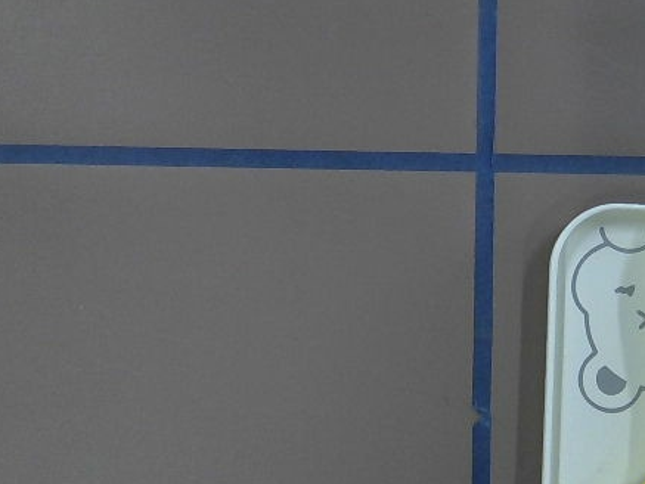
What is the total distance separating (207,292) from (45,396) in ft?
0.332

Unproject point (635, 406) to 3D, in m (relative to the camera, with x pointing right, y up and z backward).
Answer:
(0.167, -0.088, -0.352)

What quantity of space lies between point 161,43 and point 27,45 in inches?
2.79

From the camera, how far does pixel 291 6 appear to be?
0.374 metres

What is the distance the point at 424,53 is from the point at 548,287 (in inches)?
5.55

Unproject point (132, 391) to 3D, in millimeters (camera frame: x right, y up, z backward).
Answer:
(-100, -79, -367)

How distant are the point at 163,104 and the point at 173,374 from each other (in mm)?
143

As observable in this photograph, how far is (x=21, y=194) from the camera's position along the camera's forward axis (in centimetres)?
37.6

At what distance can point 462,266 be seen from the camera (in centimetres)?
36.2

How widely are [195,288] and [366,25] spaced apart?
0.167 m

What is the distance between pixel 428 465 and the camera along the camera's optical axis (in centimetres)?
35.7

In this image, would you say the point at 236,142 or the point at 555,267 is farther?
the point at 236,142

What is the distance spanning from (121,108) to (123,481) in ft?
0.648

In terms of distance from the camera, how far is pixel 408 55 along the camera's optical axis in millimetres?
370

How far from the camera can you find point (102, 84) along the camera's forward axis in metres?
0.377

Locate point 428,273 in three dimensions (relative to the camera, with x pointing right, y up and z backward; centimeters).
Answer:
(5.7, -1.7, -36.3)

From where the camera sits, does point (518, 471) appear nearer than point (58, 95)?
Yes

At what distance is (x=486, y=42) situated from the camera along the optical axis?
0.368 m

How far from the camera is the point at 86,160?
0.375 m

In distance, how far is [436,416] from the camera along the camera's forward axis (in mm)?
358

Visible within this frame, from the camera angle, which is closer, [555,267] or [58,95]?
[555,267]
